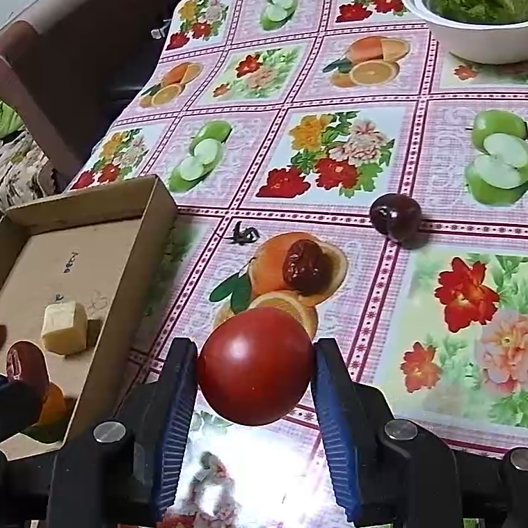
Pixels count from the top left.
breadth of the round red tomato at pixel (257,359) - 3.0 centimeters
